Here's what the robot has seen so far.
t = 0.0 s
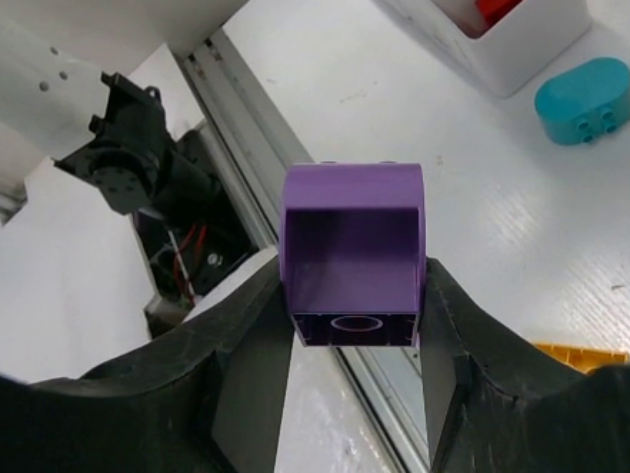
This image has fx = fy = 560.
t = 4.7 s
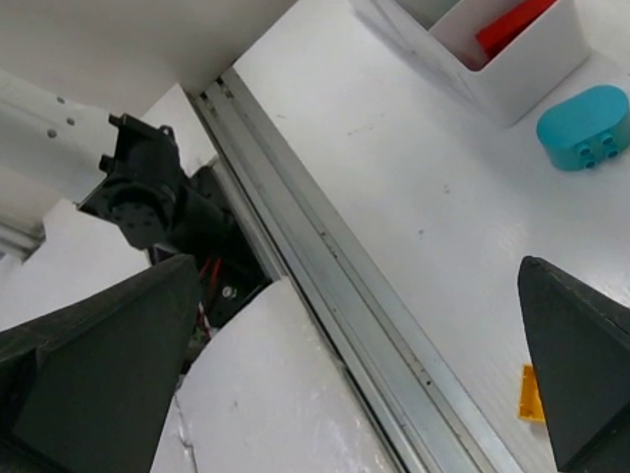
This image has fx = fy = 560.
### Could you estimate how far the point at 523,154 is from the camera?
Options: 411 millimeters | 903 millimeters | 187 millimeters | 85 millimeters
411 millimeters

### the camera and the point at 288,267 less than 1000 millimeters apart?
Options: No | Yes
Yes

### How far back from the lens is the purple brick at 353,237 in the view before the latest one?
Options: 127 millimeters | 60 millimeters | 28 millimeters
127 millimeters

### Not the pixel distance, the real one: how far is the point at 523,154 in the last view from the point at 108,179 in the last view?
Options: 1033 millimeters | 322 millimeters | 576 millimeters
322 millimeters

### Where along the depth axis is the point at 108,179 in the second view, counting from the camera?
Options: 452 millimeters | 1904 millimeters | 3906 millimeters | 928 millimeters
452 millimeters

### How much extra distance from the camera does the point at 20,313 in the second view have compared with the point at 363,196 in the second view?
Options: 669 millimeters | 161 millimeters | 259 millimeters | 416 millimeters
259 millimeters

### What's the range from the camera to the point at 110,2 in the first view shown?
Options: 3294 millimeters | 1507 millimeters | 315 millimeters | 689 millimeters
689 millimeters

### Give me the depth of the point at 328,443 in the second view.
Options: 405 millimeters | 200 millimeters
405 millimeters

